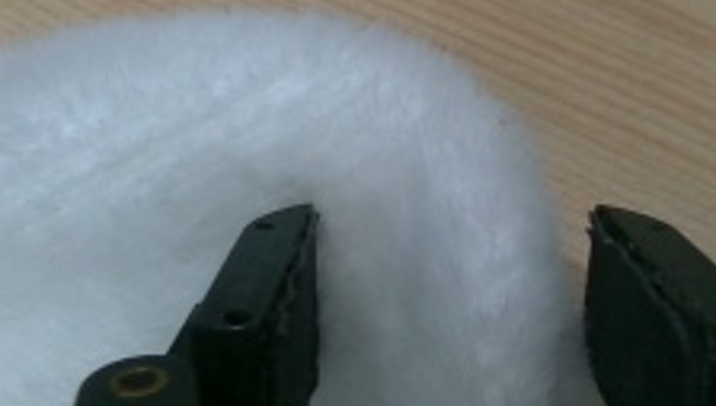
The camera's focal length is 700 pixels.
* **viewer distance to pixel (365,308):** 10.1 cm
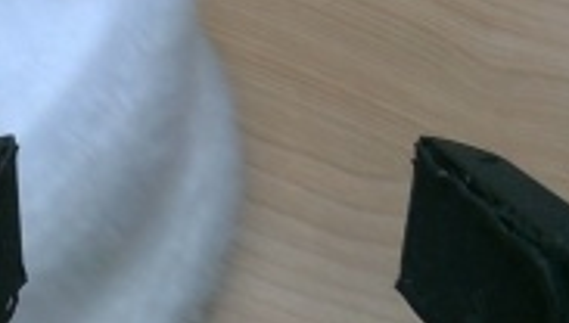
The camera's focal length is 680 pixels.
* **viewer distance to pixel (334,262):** 17.7 cm
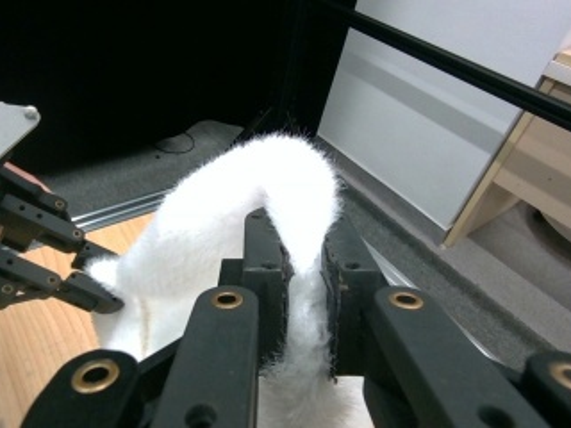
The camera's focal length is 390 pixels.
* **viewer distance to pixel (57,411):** 4.6 cm
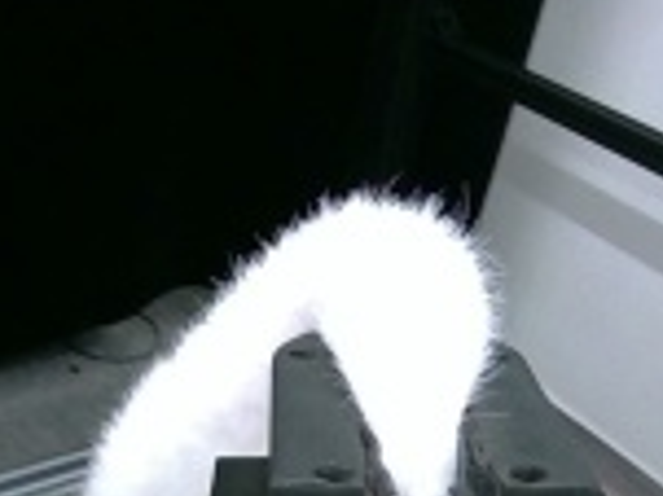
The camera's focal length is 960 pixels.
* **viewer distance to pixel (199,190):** 168.0 cm
